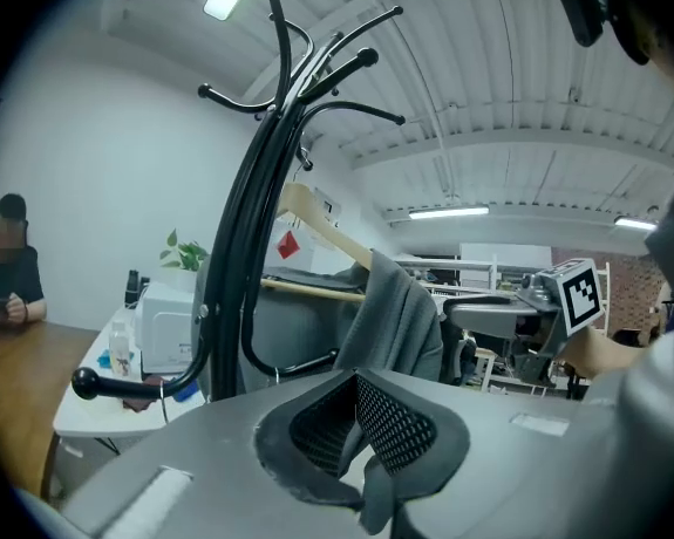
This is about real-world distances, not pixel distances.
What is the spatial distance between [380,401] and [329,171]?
215.5 centimetres

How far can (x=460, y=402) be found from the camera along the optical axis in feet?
0.168

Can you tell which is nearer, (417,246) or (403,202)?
(403,202)

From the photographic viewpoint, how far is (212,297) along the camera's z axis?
0.149 metres

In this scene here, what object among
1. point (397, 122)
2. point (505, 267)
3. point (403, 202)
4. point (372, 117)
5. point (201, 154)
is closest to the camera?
point (397, 122)

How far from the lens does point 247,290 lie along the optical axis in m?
0.174

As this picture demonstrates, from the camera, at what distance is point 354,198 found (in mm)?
2226

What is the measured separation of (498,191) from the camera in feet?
6.013

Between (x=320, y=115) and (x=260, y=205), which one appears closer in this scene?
(x=260, y=205)

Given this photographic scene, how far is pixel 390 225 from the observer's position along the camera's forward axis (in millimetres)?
3485

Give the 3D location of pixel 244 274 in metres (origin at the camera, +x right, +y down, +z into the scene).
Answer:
(-0.093, 0.005, 0.168)

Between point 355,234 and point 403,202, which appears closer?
point 355,234

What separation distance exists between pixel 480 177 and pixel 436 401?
2.783 meters

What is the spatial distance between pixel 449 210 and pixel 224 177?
100.40 inches

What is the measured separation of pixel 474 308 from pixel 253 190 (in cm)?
27.3

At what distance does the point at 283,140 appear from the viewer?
0.179 meters

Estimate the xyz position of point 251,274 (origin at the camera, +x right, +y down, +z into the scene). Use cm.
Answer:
(-8.9, 0.5, 17.6)

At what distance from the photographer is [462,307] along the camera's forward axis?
0.589 ft

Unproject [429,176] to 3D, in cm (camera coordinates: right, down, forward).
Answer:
(124.3, -128.7, 207.1)

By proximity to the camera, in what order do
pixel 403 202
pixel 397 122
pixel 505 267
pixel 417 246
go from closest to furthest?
pixel 397 122 < pixel 505 267 < pixel 403 202 < pixel 417 246

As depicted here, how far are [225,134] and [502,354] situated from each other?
1.990 m

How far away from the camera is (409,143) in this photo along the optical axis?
163.7cm

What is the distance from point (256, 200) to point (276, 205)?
0.083 feet
